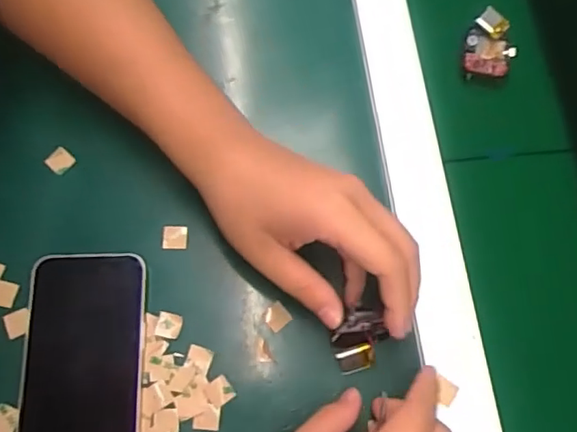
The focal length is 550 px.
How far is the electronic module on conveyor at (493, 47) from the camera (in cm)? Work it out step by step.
Opposite edges: (489, 5), (490, 77)
True size ≈ 5.4 cm
Size in pixels = √((490 - 489)² + (77 - 5)²) = 72 px
Depth = focal length × true size / size in pixels = 550 × 5.4 / 72 = 41.2 cm
